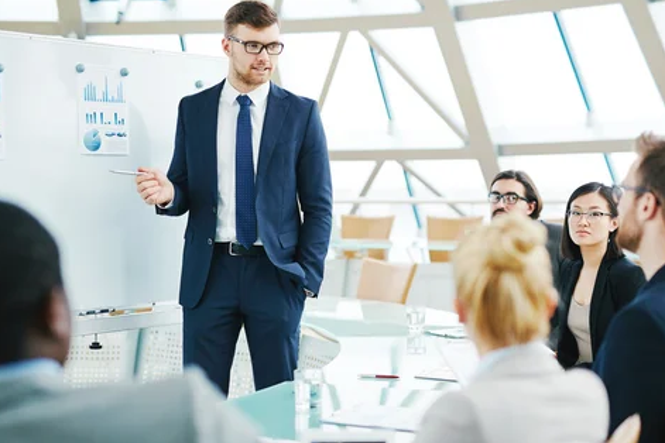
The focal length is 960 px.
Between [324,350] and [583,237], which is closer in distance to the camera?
[583,237]

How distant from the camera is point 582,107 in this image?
1185 centimetres

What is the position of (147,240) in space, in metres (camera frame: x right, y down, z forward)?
(-0.79, 0.08, 4.10)

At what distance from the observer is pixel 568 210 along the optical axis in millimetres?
3739

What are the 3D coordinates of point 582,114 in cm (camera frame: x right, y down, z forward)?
(294, -125, 1129)

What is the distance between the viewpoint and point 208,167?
11.3 ft

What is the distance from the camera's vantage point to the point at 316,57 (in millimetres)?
12631

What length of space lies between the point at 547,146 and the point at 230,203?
7.84 m

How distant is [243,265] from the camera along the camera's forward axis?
3379 mm

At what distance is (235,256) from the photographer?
3.39 metres

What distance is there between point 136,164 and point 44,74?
1.70 feet

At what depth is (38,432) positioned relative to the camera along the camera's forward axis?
1027mm

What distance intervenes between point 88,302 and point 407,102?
9503 mm

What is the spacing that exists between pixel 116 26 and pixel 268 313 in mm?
9093

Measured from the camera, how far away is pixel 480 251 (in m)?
1.80

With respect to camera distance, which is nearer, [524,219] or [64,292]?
[64,292]

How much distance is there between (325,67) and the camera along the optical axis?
11.7m

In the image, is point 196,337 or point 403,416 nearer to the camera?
point 403,416

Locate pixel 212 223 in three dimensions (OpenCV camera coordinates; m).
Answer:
(-0.43, 0.01, 3.40)

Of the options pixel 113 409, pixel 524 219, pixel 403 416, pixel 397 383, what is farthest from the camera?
pixel 397 383

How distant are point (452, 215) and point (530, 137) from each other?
8.06 feet

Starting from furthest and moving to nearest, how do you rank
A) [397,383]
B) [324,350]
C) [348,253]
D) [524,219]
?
[348,253] > [324,350] > [397,383] > [524,219]

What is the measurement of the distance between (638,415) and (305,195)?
175 cm
